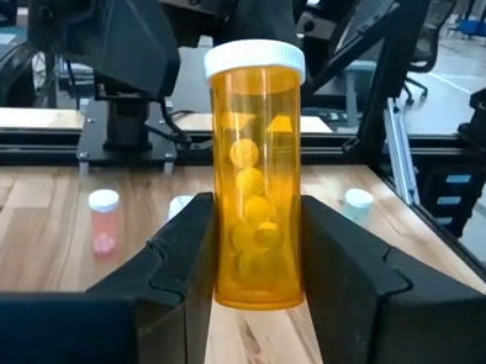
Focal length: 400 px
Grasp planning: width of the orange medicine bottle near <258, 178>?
about 0.8in
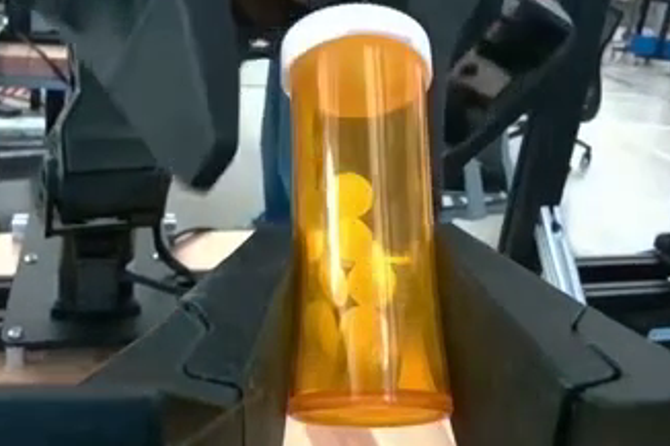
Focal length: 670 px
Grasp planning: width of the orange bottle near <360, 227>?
about 0.8in
